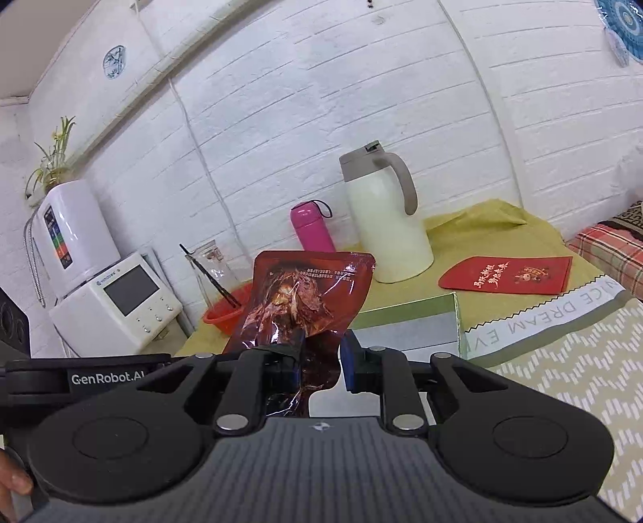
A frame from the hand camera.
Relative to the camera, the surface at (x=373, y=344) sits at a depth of 36.4 centimeters.
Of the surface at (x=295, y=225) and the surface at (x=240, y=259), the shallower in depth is the surface at (x=295, y=225).
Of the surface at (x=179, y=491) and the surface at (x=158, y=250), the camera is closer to the surface at (x=179, y=491).
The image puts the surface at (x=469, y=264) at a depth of 48.3 centimeters.
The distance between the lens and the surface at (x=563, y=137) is 49.0 centimeters.
